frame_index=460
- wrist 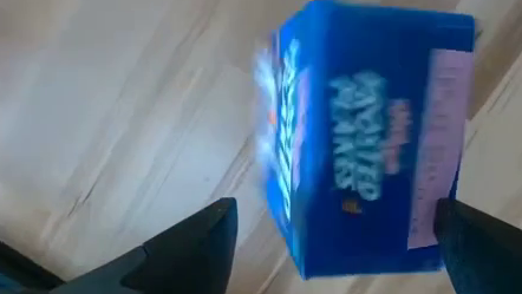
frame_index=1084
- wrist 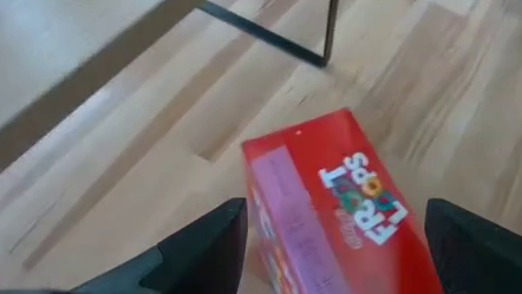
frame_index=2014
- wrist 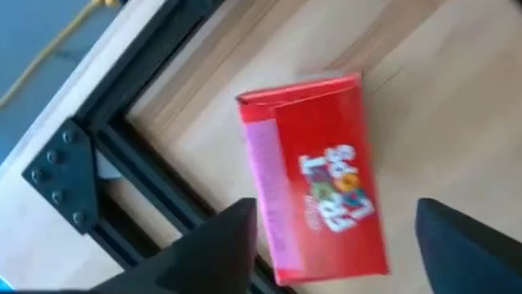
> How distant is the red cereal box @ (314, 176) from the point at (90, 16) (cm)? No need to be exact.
Around 22 centimeters.
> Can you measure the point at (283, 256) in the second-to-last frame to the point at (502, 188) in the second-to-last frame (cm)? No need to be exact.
Estimated: 20 centimeters.
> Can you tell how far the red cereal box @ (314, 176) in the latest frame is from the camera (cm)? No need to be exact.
12 centimeters.
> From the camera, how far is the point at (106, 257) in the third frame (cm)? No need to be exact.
Approximately 29 centimeters.
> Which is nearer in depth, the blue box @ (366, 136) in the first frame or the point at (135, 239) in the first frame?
That's the blue box @ (366, 136) in the first frame.
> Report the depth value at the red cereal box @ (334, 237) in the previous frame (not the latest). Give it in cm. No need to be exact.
Approximately 11 centimeters.
